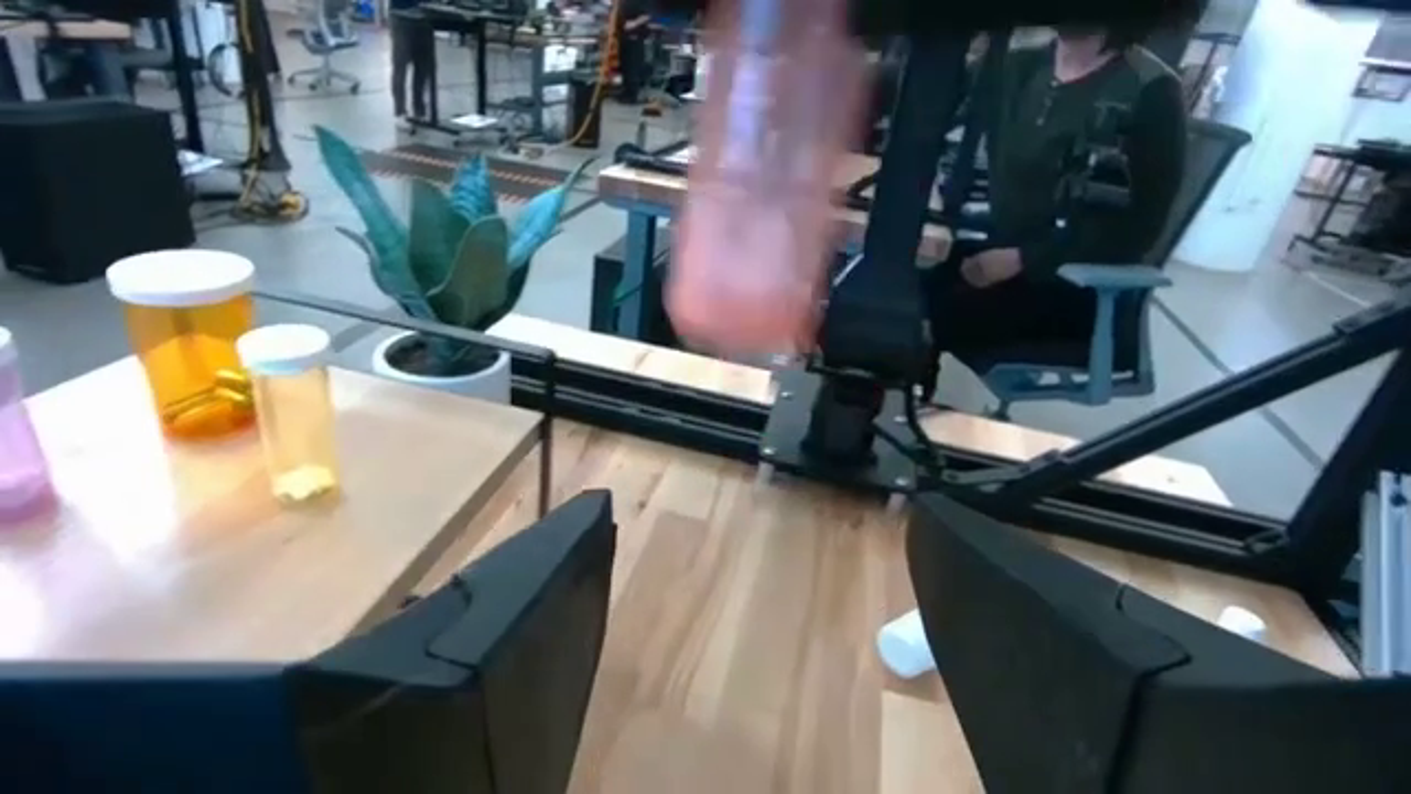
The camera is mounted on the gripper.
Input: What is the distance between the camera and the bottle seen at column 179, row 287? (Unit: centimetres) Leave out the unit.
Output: 26.3
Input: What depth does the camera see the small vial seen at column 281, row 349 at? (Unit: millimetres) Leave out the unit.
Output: 238
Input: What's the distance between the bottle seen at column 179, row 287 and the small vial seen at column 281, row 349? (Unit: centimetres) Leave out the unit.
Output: 6.4
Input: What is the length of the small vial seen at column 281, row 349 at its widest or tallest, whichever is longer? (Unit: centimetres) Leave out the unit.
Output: 6.5
